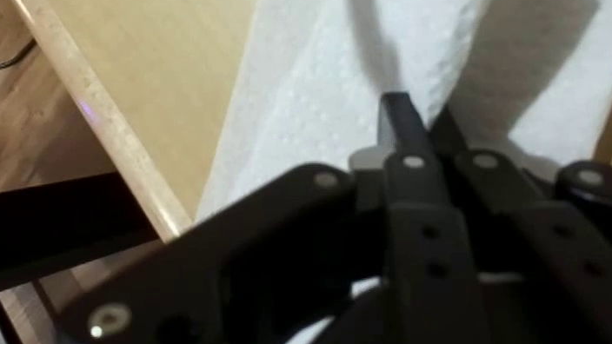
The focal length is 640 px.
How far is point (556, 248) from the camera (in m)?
0.093
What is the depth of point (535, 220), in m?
0.100
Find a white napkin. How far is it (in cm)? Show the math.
Location: (401, 9)
Edge pixels: (250, 35), (599, 135)
Apparent size = sqrt((599 - 250)**2 + (135 - 35)**2) = 363 px
Physical size ~ 10.2 cm
Distance from the camera = focal length * physical size / apparent size = 640 * 10.2 / 363 = 18.0 cm
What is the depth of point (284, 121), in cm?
19.2
